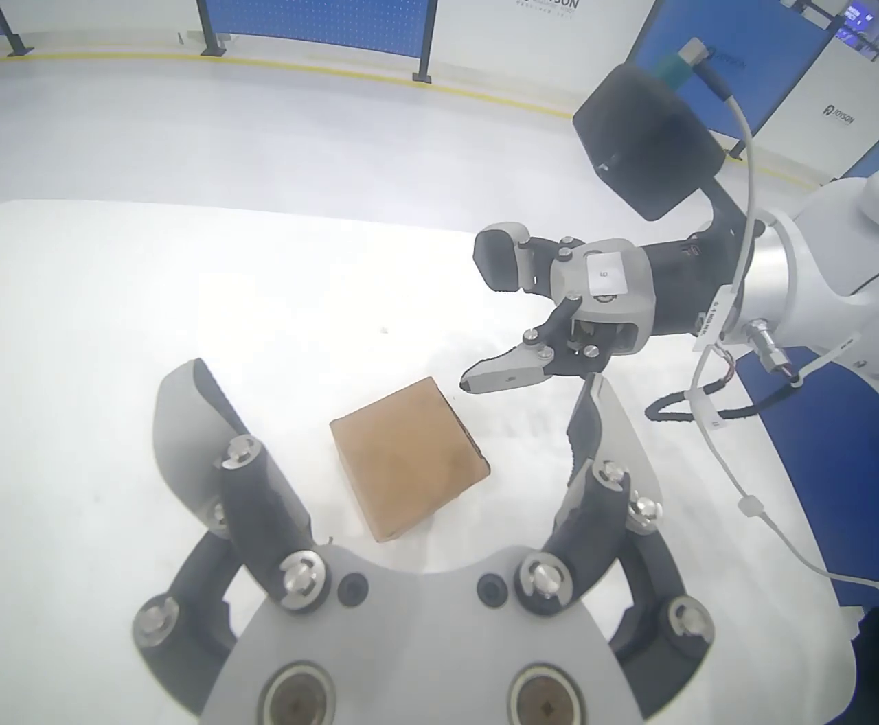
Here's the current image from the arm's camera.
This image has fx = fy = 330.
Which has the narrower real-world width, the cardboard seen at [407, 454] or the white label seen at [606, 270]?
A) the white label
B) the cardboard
A)
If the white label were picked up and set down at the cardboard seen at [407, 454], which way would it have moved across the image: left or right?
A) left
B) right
A)
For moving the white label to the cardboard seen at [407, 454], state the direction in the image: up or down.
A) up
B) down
B)
